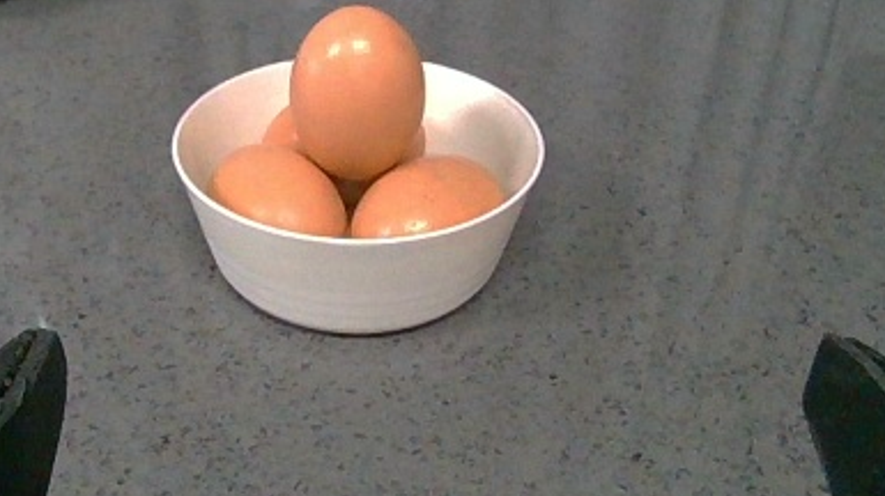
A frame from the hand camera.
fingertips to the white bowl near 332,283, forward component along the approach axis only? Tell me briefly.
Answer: Roughly 13.4 centimetres ahead of the tips.
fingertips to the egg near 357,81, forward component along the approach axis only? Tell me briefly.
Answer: Roughly 17.7 centimetres ahead of the tips.
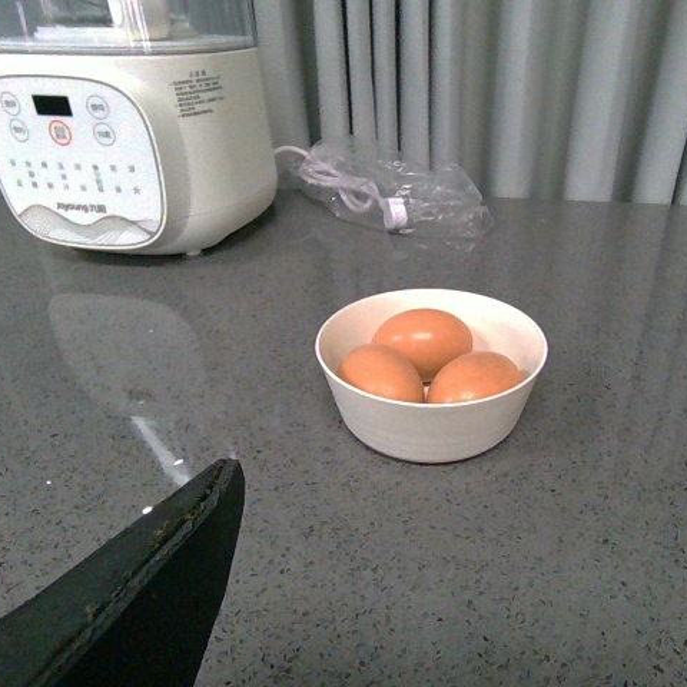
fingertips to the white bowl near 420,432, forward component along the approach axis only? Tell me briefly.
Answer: Roughly 13.1 centimetres ahead of the tips.
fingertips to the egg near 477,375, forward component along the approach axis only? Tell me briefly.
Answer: Roughly 15.3 centimetres ahead of the tips.
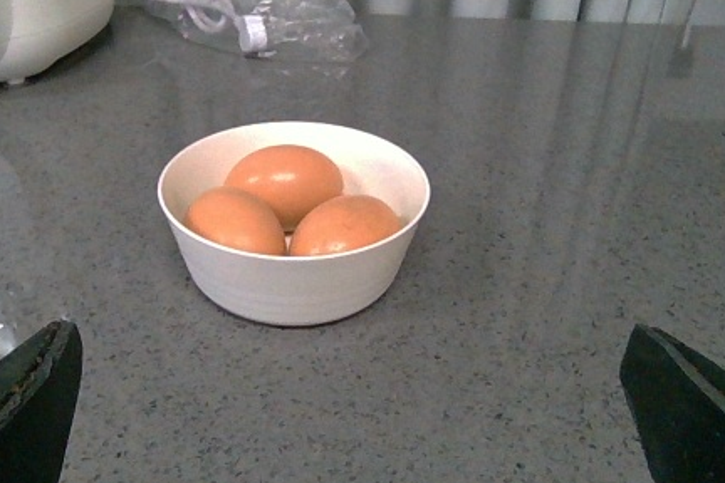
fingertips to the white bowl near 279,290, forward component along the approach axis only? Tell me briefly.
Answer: Roughly 13.1 centimetres ahead of the tips.
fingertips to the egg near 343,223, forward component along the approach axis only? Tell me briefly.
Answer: Roughly 15.2 centimetres ahead of the tips.
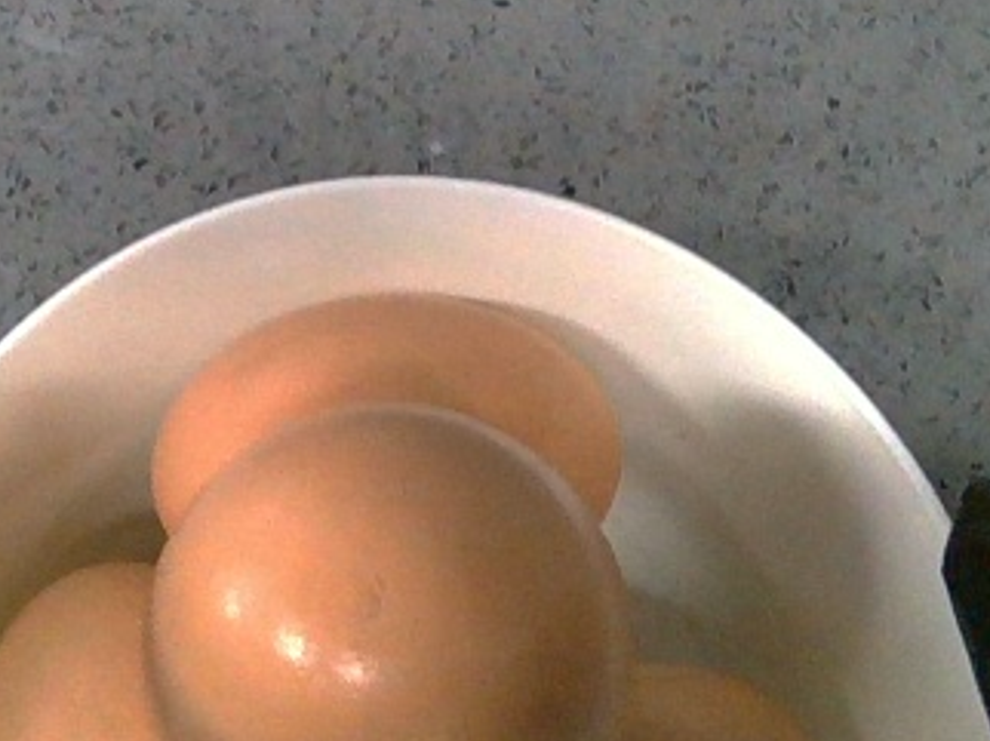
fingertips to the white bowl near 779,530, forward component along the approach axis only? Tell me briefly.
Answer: Roughly 2.9 centimetres ahead of the tips.
